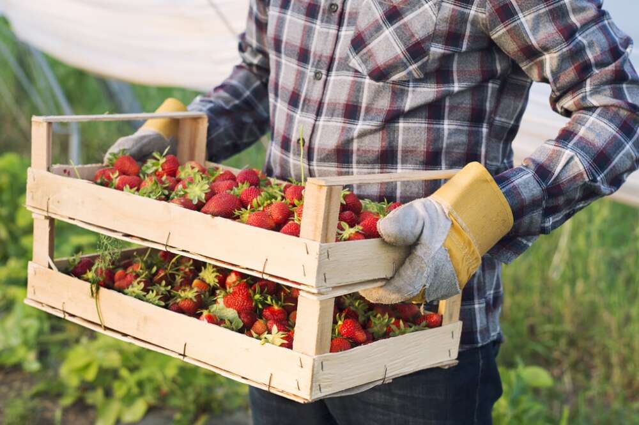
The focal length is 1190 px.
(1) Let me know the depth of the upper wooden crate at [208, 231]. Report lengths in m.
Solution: 1.25
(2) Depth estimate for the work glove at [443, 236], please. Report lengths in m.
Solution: 1.20
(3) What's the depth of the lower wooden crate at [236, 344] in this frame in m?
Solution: 1.25
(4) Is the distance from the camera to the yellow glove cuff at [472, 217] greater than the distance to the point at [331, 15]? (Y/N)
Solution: N
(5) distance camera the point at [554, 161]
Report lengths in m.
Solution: 1.30
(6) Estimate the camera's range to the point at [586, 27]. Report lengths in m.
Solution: 1.29
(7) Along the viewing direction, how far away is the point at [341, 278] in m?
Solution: 1.18
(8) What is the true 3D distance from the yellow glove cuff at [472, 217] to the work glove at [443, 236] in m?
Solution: 0.05
